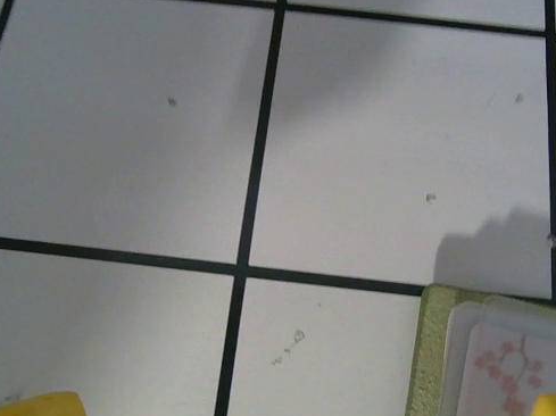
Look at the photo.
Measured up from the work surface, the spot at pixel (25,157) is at 0 mm.
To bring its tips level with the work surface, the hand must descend 39 mm.
